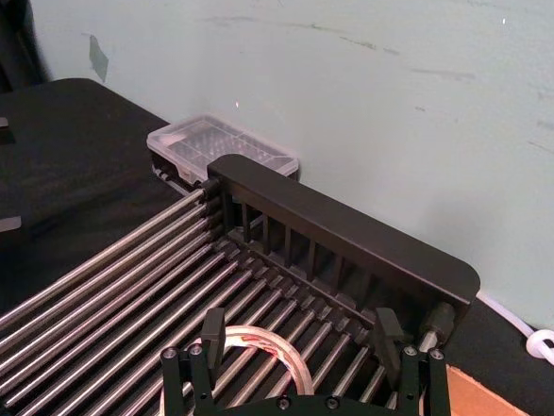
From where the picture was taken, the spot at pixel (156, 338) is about 0.278 m away.
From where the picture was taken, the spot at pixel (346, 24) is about 0.278 m away.
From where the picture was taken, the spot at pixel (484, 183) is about 0.264 m away.
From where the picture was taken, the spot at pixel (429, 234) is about 0.322 m away.
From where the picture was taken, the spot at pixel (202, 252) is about 0.336 m away.
